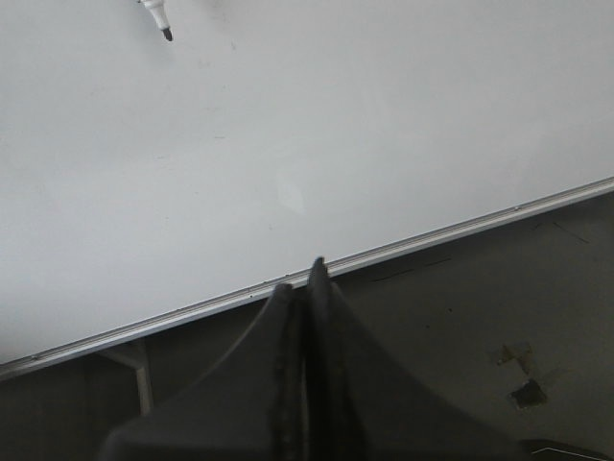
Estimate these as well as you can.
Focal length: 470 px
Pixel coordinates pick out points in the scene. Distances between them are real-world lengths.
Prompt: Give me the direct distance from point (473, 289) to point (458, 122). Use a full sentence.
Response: The vector from point (473, 289) to point (458, 122) has a length of 852 mm.

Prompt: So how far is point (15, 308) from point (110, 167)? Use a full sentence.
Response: Point (110, 167) lies at a distance from point (15, 308) of about 159 mm.

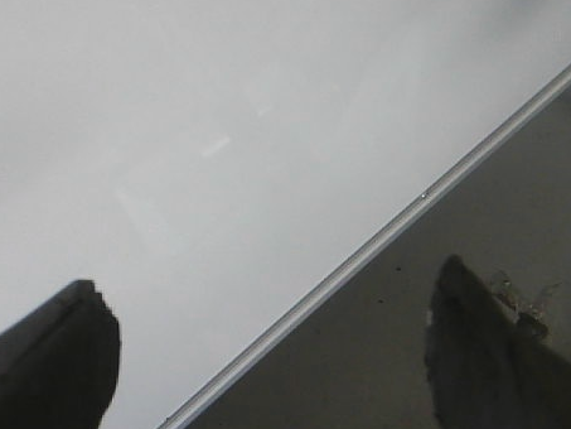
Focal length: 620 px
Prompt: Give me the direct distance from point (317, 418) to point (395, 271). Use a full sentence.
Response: The vector from point (317, 418) to point (395, 271) has a length of 299 mm.

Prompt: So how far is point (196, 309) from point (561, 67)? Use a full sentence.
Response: Point (561, 67) lies at a distance from point (196, 309) of about 332 mm.

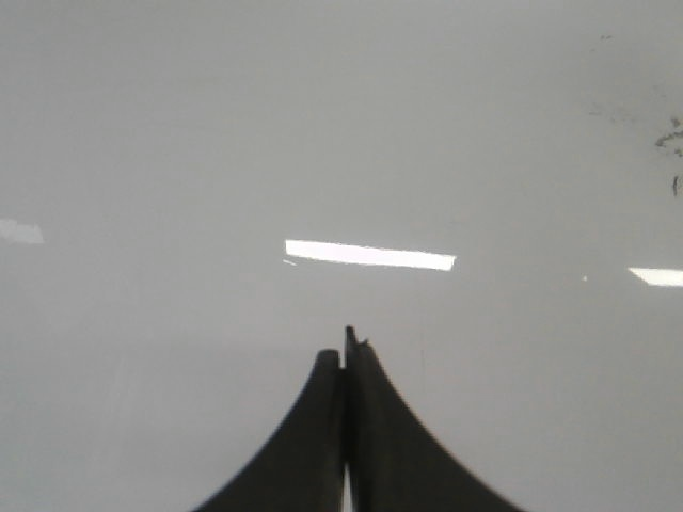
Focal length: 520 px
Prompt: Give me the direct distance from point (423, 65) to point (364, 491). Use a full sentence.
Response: The vector from point (423, 65) to point (364, 491) has a length of 351 mm.

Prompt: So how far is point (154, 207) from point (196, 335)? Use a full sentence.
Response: Point (196, 335) lies at a distance from point (154, 207) of about 93 mm.

